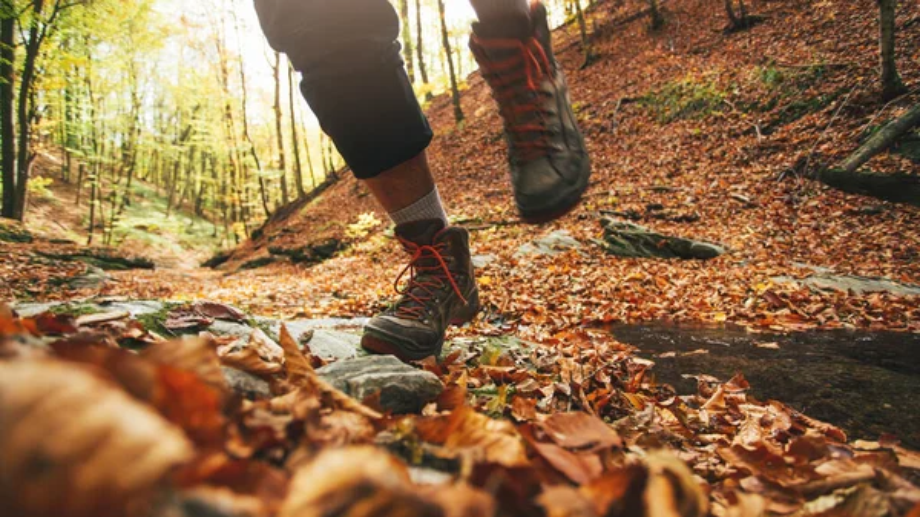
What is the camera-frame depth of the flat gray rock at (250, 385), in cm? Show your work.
Edges: (224, 376), (272, 395)
Actual size across the view ≈ 10.3 cm
Apparent size = sqrt((272 - 224)^2 + (395 - 376)^2) = 52 px
Focal length ≈ 460 px
Distance from the camera = focal length * actual size / apparent size = 460 * 10.3 / 52 = 91.1 cm
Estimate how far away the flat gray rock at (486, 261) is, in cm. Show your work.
Edges: (472, 260), (496, 259)
Actual size across the view ≈ 35.1 cm
Apparent size = sqrt((496 - 472)^2 + (260 - 259)^2) = 24 px
Distance from the camera = focal length * actual size / apparent size = 460 * 35.1 / 24 = 672.8 cm
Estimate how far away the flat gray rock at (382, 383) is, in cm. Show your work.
Edges: (332, 362), (431, 402)
Actual size across the view ≈ 26.7 cm
Apparent size = sqrt((431 - 332)^2 + (402 - 362)^2) = 107 px
Distance from the camera = focal length * actual size / apparent size = 460 * 26.7 / 107 = 114.8 cm
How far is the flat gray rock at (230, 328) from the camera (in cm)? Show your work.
Edges: (208, 326), (252, 332)
Actual size across the view ≈ 17.6 cm
Apparent size = sqrt((252 - 208)^2 + (332 - 326)^2) = 44 px
Distance from the camera = focal length * actual size / apparent size = 460 * 17.6 / 44 = 184.0 cm
